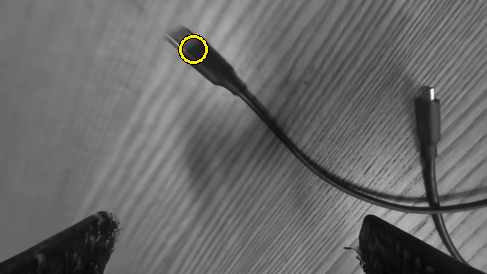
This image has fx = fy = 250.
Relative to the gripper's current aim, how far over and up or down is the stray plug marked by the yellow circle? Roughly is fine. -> left 0.03 metres / up 0.06 metres
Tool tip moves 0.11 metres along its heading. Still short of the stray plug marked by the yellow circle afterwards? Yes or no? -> no
